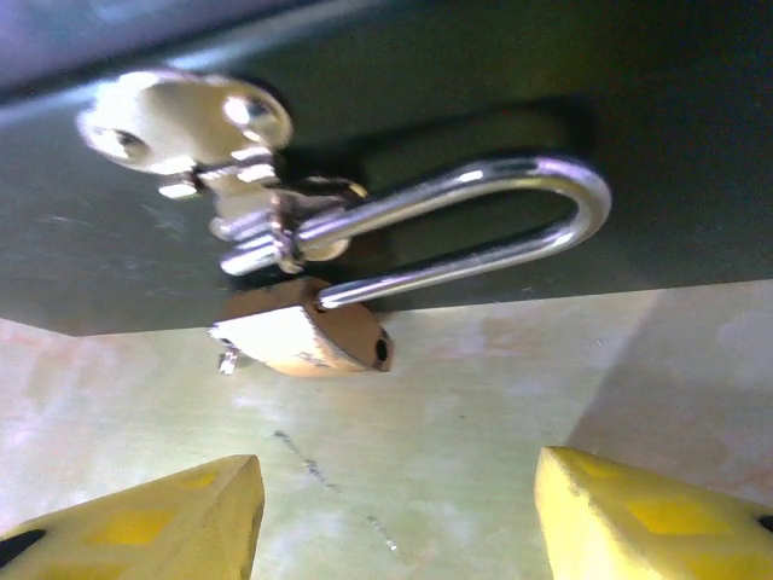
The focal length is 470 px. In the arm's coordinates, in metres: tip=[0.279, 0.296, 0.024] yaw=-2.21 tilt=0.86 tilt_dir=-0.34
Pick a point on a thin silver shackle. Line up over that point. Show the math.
Thin silver shackle: pixel (559, 175)
Going straight down, the gripper lands at: (417, 474)
Offset right in the image ≈ 0.036 m
Offset up in the image ≈ 0.033 m
Image right, in the arm's axes = (cos(yaw), sin(yaw)) = (cos(-2.21), sin(-2.21)) = (-0.597, -0.803)
Image up, in the arm's axes = (-sin(yaw), cos(yaw)) = (0.803, -0.597)
Move = offset right × image right + offset up × image up = 0.036 × (-0.597, -0.803) + 0.033 × (0.803, -0.597) = (0.005, -0.049) m
Target = tip + move = (0.279, 0.296) + (0.005, -0.049) = (0.284, 0.247) m
Length of the move = √(0.005² + (-0.049)²) = 0.049 m
Lined up to begin with (within 0.02 m)? 0.049 ≥ 0.02, so no
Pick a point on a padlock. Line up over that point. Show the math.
Padlock: pixel (278, 325)
Going straight down, the gripper lands at: (417, 474)
Offset right in the image ≈ -0.017 m
Offset up in the image ≈ 0.028 m
Image right, in the arm's axes = (cos(yaw), sin(yaw)) = (cos(-2.21), sin(-2.21)) = (-0.597, -0.803)
Image up, in the arm's axes = (-sin(yaw), cos(yaw)) = (0.803, -0.597)
Move = offset right × image right + offset up × image up = -0.017 × (-0.597, -0.803) + 0.028 × (0.803, -0.597) = (0.033, -0.003) m
Target = tip + move = (0.279, 0.296) + (0.033, -0.003) = (0.312, 0.293) m
Length of the move = √(0.033² + (-0.003)²) = 0.033 m
Lined up to begin with (within 0.02 m)? 0.033 ≥ 0.02, so no
